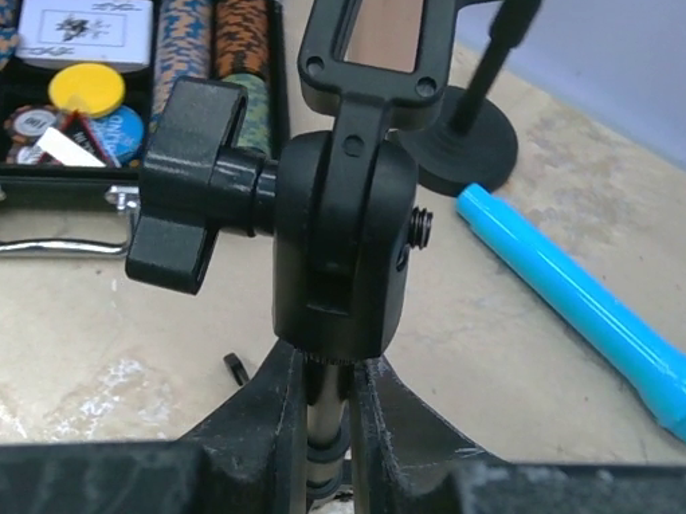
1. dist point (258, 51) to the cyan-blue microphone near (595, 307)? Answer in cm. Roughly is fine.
30 cm.
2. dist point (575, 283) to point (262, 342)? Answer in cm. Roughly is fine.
21 cm.
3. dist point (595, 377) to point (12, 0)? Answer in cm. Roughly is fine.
50 cm.
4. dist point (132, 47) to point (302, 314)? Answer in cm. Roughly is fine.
39 cm.
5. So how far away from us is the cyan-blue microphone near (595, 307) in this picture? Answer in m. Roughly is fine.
0.39 m.
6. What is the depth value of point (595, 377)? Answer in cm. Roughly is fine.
40 cm.
